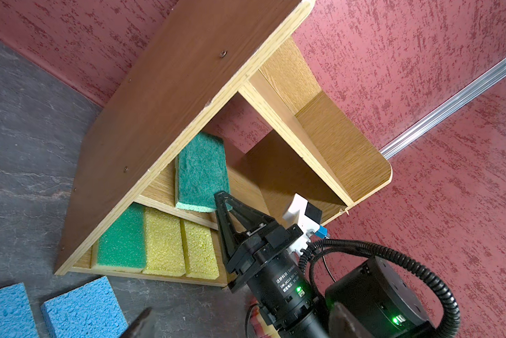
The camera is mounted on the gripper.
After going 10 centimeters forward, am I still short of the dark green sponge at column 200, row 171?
yes
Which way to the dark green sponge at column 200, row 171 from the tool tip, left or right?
Left, I think.
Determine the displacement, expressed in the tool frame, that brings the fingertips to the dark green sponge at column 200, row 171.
It's 5.6 centimeters to the left, 4.3 centimeters down and 24.2 centimeters forward in the gripper's frame.
